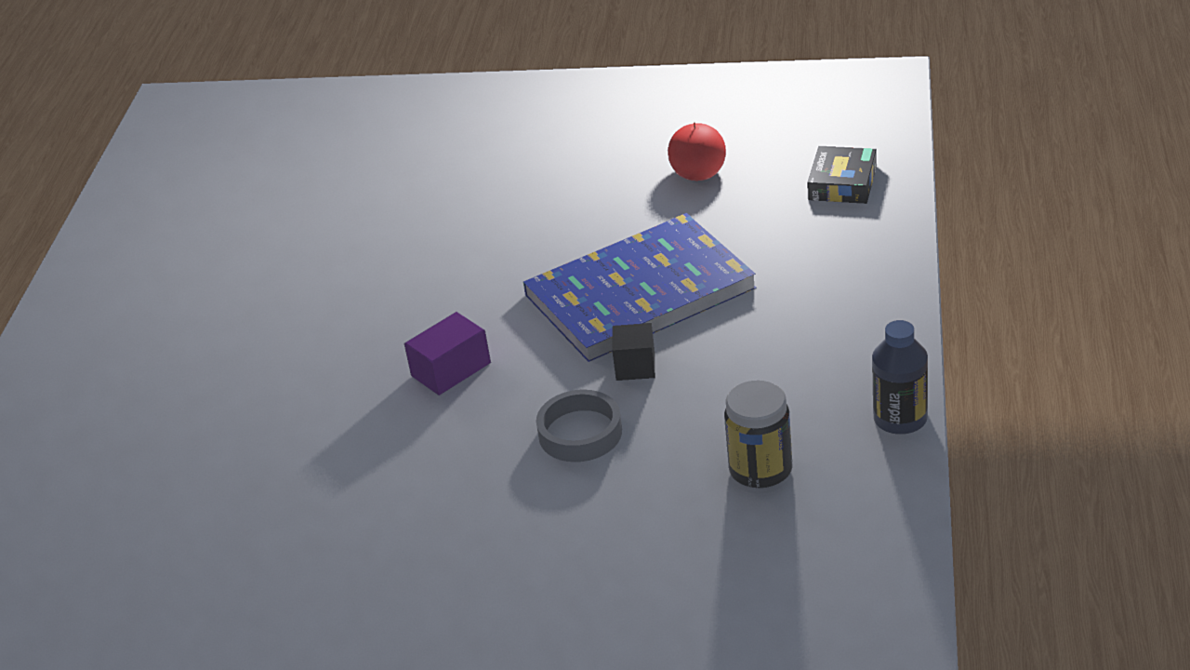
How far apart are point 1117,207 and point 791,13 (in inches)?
41.25

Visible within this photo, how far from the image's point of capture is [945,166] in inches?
152.52

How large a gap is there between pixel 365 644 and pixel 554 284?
56.4 cm

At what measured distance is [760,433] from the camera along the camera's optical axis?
1.920m

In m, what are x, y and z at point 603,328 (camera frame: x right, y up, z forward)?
(0.010, 0.007, 2.176)

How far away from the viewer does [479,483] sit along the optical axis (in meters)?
2.026

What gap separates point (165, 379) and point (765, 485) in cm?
73.8

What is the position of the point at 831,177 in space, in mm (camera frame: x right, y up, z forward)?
(294, 196, 2356)

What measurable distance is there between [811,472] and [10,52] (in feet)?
10.796

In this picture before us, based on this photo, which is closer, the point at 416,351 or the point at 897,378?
the point at 897,378

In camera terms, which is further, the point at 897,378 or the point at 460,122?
the point at 460,122

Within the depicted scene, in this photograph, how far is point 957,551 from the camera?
3029 mm

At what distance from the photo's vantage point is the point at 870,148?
2397mm

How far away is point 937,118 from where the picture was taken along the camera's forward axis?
158.06 inches

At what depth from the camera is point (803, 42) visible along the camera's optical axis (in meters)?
4.320

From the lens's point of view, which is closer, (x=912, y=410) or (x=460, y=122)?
(x=912, y=410)

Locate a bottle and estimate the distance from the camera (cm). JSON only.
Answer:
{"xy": [900, 381], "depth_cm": 197.0}

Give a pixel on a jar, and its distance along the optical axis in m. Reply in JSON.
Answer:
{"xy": [758, 434], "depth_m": 1.920}

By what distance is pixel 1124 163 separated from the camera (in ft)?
12.515
